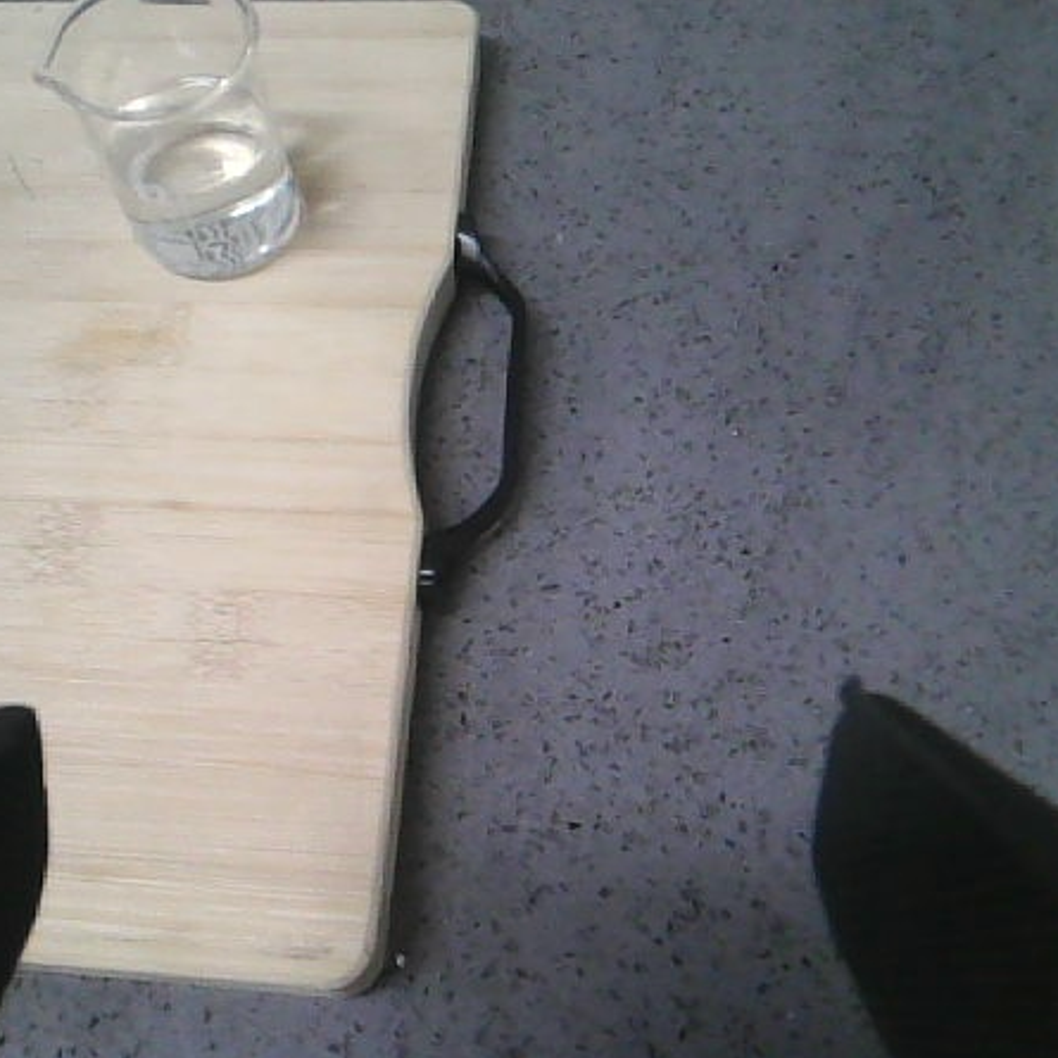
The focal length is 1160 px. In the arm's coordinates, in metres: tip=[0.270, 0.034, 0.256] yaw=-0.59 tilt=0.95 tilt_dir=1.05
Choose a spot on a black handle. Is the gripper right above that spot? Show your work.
Black handle: at (445, 545)
Spot straight below the gripper: (537, 1011)
Offset right in the image ~ -0.013 m
Offset up in the image ~ 0.097 m
Image right, in the arm's axes = (cos(yaw), sin(yaw)) = (cos(-0.59), sin(-0.59)) = (0.831, -0.556)
Image up, in the arm's axes = (-sin(yaw), cos(yaw)) = (0.556, 0.831)
Move = offset right * image right + offset up * image up = -0.013 * (0.831, -0.556) + 0.097 * (0.556, 0.831) = (0.043, 0.088) m
Goal = tip + move = (0.270, 0.034) + (0.043, 0.088) = (0.313, 0.122) m
Distance to move = sqrt(0.043**2 + 0.088**2) = 0.098 m
Lined up (within 0.02 m)? 0.098 >= 0.02, so no
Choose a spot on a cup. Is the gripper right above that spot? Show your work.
Cup: at (153, 117)
Spot straight below the gripper: (537, 1011)
Offset right in the image ~ -0.069 m
Offset up in the image ~ 0.175 m
Image right, in the arm's axes = (cos(yaw), sin(yaw)) = (cos(-0.59), sin(-0.59)) = (0.831, -0.556)
Image up, in the arm's axes = (-sin(yaw), cos(yaw)) = (0.556, 0.831)
Move = offset right * image right + offset up * image up = -0.069 * (0.831, -0.556) + 0.175 * (0.556, 0.831) = (0.040, 0.184) m
Goal = tip + move = (0.270, 0.034) + (0.040, 0.184) = (0.310, 0.218) m
Distance to move = sqrt(0.040**2 + 0.184**2) = 0.188 m
Lined up (within 0.02 m)? 0.188 >= 0.02, so no
